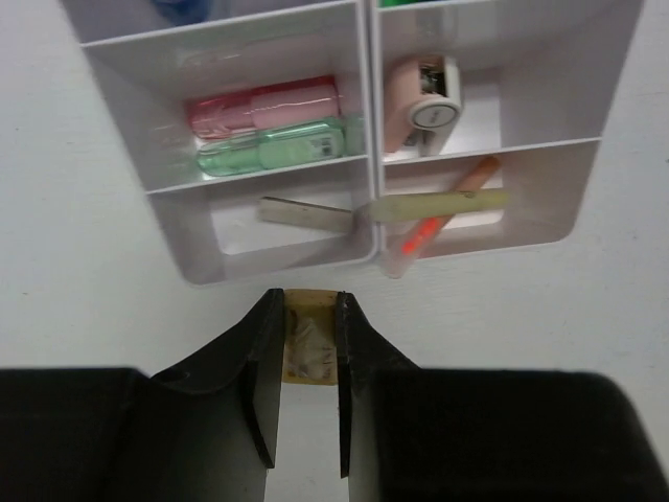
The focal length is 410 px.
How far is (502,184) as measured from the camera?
0.25 meters

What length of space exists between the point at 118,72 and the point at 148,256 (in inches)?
5.25

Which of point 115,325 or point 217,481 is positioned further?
point 115,325

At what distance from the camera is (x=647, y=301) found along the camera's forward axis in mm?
281

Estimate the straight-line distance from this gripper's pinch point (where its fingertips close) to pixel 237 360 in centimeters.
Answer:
6.7

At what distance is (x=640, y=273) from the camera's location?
27.6 cm

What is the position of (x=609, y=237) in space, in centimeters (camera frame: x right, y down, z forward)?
(18.9, -1.1, 27.1)

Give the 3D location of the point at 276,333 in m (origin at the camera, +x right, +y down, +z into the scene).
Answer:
(-0.015, 0.023, 0.121)

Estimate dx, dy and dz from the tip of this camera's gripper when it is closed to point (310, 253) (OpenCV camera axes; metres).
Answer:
(-0.004, -0.018, 0.091)

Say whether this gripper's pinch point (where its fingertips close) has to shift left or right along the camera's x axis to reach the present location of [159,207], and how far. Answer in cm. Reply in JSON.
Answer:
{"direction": "left", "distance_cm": 6.6}

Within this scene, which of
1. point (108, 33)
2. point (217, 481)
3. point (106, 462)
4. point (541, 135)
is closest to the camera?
point (106, 462)

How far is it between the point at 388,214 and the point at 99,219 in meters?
0.19

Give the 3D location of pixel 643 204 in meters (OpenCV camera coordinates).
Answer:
(0.209, -0.033, 0.267)

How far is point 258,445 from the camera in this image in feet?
0.31

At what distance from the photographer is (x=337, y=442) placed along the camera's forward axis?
29.3 centimetres

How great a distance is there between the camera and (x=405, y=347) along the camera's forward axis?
281 mm

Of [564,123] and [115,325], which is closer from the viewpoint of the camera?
[564,123]

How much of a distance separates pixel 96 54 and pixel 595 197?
286 mm

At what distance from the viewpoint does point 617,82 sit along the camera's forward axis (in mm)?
155

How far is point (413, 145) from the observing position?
0.24 meters

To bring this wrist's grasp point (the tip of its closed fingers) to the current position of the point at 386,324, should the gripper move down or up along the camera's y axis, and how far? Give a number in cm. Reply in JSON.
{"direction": "down", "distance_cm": 3.0}

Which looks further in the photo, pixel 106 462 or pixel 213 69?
pixel 213 69

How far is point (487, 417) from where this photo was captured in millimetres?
32

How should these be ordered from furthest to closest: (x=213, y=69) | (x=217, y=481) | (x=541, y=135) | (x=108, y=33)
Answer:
(x=541, y=135)
(x=213, y=69)
(x=108, y=33)
(x=217, y=481)

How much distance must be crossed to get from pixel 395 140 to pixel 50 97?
0.21 metres

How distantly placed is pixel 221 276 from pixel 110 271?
10.4 cm

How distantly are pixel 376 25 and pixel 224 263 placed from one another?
15.6 centimetres
